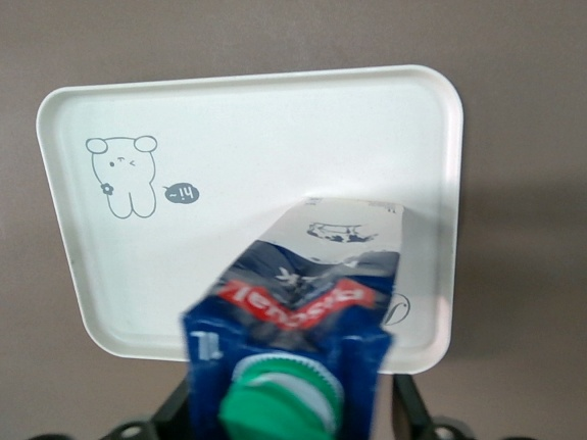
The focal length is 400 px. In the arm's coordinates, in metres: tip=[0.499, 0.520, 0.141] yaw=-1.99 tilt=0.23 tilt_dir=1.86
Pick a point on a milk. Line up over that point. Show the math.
Milk: at (295, 327)
Spot straight below the gripper: (345, 276)
Gap right in the picture ~ 0.008 m (measured parallel to the ground, though from here the point appears left of the landing spot)
Gap up in the picture ~ 0.048 m (measured parallel to the ground, though from here the point appears below the landing spot)
Picture right, in the arm's axes = (cos(yaw), sin(yaw)) = (cos(-1.99), sin(-1.99)) = (-0.407, -0.913)
Picture up, in the arm's axes = (-sin(yaw), cos(yaw)) = (0.913, -0.407)
Move = gap right * picture right + gap up * picture up = 0.008 * (-0.407, -0.913) + 0.048 * (0.913, -0.407) = (0.041, -0.027) m
Target = tip + move = (0.499, 0.520) + (0.041, -0.027) = (0.540, 0.493) m
Length of the move = sqrt(0.041**2 + (-0.027)**2) = 0.049 m
Lined up already (within 0.02 m)? 0.049 >= 0.02, so no
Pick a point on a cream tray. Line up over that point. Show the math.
Cream tray: at (255, 154)
Spot straight below the gripper: (345, 276)
Gap right in the picture ~ -0.064 m
Gap up in the picture ~ 0.091 m
Picture right, in the arm's axes = (cos(yaw), sin(yaw)) = (cos(-1.99), sin(-1.99)) = (-0.407, -0.913)
Picture up, in the arm's axes = (-sin(yaw), cos(yaw)) = (0.913, -0.407)
Move = gap right * picture right + gap up * picture up = -0.064 * (-0.407, -0.913) + 0.091 * (0.913, -0.407) = (0.109, 0.021) m
Target = tip + move = (0.499, 0.520) + (0.109, 0.021) = (0.608, 0.541) m
Length of the move = sqrt(0.109**2 + 0.021**2) = 0.111 m
Lined up already (within 0.02 m)? 0.111 >= 0.02, so no
